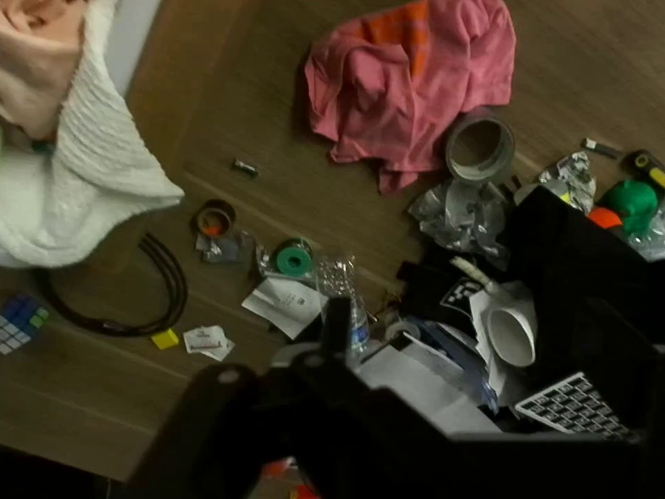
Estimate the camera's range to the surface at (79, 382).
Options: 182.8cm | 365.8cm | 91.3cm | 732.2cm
91.3cm
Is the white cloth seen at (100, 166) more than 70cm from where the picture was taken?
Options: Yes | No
No
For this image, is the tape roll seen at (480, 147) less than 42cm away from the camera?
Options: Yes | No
No
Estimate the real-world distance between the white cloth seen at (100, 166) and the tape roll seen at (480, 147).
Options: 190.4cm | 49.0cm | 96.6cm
49.0cm
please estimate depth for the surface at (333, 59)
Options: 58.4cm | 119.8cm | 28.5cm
58.4cm
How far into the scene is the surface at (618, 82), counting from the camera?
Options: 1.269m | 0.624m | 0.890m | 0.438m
0.624m
